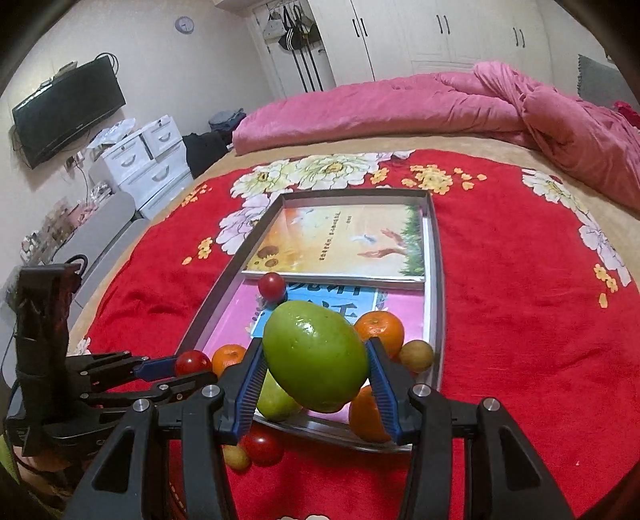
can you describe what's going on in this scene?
a robot gripper is holding a green fruit above a tray with books and more fruit, on a bed with a red floral cover. behind it there's a pink quilt, white wardrobes, a small white drawer unit and a tv on the wall.
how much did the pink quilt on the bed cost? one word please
unknown
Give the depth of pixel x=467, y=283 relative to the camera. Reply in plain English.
The camera sees pixel x=467, y=283 at a depth of 209 millimetres.
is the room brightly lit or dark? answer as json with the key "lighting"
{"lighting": "bright"}
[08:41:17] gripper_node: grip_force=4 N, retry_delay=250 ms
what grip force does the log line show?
the log line shows a grip force of 4 N.
